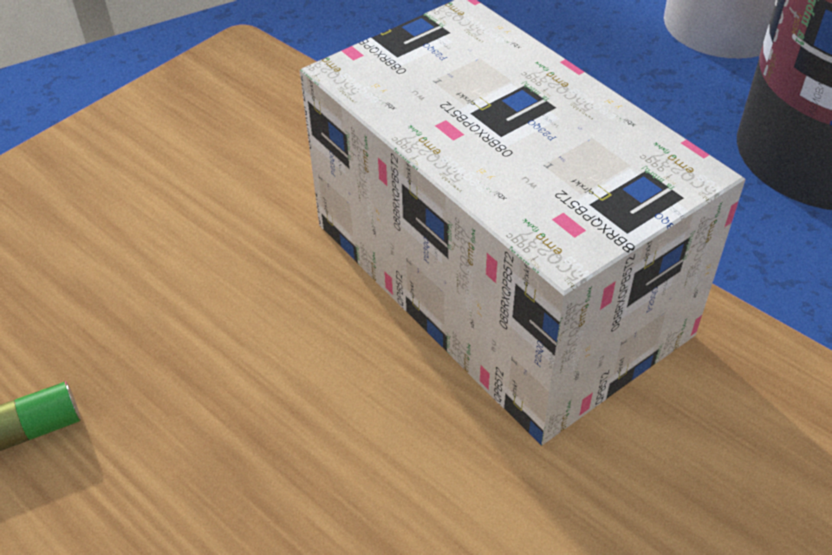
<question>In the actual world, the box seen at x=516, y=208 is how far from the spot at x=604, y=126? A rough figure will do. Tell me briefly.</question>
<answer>~5cm</answer>
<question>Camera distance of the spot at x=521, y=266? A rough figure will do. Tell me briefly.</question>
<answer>Around 27cm.</answer>
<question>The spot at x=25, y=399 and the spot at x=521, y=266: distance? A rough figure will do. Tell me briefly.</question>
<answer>Estimated: 17cm.</answer>
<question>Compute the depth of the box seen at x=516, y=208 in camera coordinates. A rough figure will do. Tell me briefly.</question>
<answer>That's 28cm.</answer>
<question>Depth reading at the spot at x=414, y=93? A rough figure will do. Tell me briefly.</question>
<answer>Close to 32cm.</answer>
